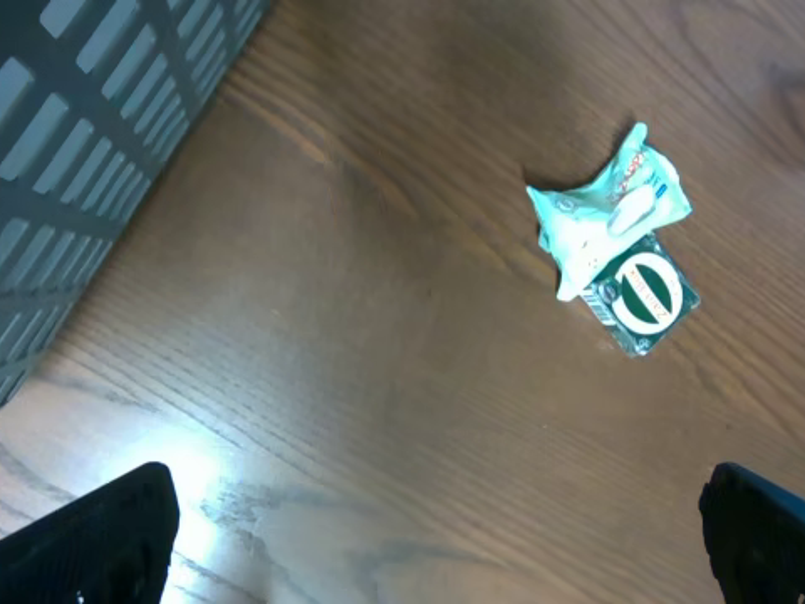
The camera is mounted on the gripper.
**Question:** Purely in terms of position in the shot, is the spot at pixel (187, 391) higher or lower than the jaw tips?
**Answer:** higher

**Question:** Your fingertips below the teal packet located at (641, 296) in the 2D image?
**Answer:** yes

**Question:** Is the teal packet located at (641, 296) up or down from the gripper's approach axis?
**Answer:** down

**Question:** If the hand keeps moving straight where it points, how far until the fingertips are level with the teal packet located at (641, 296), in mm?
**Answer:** ~269mm

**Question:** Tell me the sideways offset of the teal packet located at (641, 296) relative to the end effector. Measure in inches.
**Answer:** right by 5.6in

